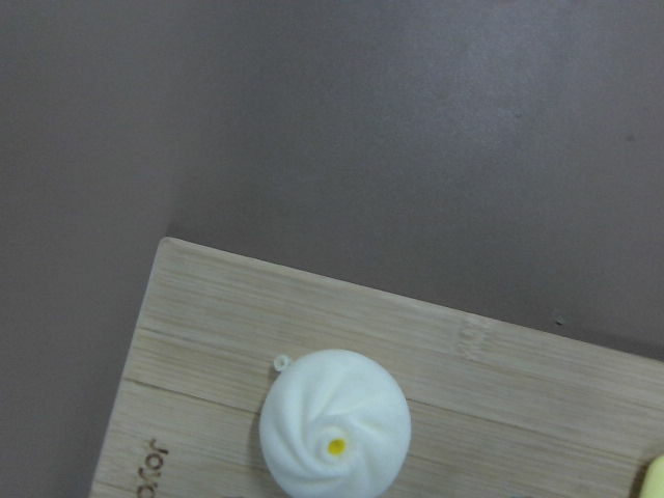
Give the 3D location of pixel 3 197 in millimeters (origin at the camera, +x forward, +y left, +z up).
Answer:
(231, 159, 24)

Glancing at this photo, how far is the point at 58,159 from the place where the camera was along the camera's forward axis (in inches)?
9.16

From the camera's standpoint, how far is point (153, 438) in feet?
0.676

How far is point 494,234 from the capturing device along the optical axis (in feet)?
0.748

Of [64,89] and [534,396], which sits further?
[64,89]

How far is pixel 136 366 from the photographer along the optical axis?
0.684ft

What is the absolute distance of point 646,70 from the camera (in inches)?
9.19

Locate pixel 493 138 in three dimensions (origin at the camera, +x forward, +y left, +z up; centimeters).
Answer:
(23.2, -7.7, 5.3)

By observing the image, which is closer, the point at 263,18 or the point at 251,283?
the point at 251,283

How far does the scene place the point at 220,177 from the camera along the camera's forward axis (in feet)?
0.759

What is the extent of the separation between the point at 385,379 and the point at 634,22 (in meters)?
0.213

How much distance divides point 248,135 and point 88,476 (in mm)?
176

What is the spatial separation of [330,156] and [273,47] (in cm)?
6.1

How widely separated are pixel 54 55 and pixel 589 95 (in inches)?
10.37

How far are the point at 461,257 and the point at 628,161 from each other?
94 millimetres

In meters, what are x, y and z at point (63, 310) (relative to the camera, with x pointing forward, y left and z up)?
(0.227, 0.128, -0.030)

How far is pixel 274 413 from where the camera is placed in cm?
18.0

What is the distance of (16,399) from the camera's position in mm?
224

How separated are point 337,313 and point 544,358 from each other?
91 mm

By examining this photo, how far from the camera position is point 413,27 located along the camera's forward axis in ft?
0.774

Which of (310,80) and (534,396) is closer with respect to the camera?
(534,396)
